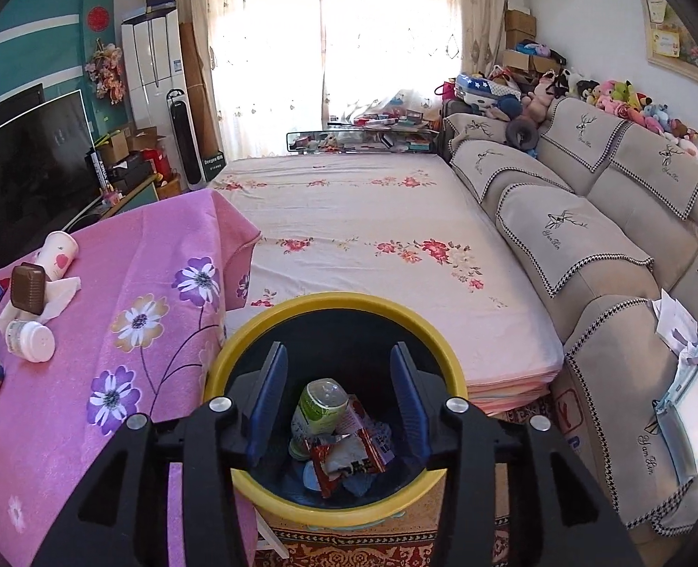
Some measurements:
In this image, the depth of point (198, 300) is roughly 25 cm.
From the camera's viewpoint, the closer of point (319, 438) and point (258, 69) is point (319, 438).
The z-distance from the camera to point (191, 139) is 187 cm.
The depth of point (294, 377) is 35 cm.
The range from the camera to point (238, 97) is 213 cm.
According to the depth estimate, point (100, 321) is 22 cm from the camera.
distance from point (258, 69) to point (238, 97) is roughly 34 cm
